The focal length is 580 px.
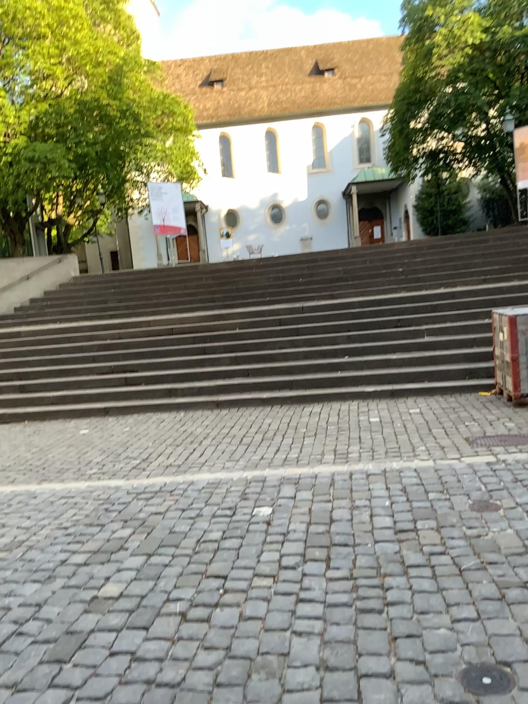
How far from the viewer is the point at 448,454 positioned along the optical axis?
15.9 feet

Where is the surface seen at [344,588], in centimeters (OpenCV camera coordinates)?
(38, 114, 273)

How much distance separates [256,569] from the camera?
3.02 meters

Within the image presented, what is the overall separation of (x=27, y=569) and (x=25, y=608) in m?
0.51

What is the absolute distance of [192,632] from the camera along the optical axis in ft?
8.02

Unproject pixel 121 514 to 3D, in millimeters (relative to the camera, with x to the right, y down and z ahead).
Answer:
(-1013, 1214, 4172)

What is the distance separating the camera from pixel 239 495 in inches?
173

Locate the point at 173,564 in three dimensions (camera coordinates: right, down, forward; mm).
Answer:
(-489, 1197, 3188)

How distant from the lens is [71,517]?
4.20 meters

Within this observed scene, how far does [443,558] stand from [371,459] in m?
1.94

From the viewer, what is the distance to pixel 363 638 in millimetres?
2289

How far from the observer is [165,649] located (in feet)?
7.70

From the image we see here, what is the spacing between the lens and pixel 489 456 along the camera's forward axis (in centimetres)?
466

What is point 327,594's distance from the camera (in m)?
2.69

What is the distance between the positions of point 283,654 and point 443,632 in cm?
63
